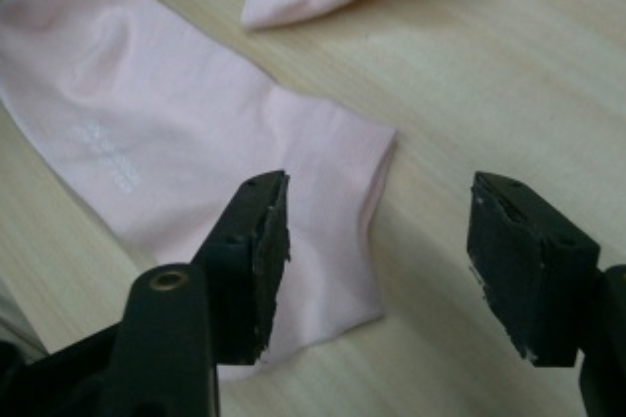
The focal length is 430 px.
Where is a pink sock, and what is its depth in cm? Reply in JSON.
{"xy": [156, 120], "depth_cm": 16.5}
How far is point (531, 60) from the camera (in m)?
0.15
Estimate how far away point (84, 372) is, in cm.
6.1
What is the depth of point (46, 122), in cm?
17.4
